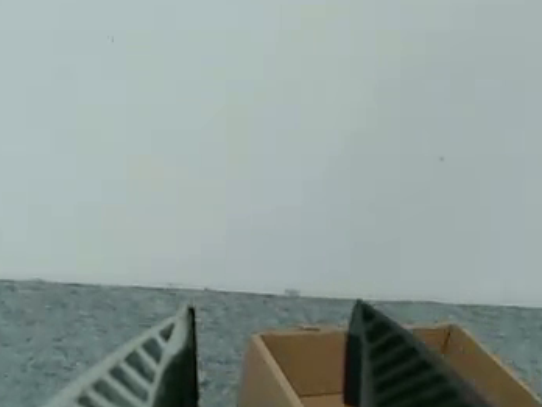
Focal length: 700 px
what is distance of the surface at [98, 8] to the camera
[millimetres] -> ~449 millimetres.
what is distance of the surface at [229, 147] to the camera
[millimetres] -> ~511 millimetres.
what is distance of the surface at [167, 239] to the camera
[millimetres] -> ~529 millimetres.
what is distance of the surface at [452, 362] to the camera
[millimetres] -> ~478 millimetres.
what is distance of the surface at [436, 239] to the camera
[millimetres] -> ~594 millimetres.
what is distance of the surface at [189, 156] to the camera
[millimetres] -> ~506 millimetres.
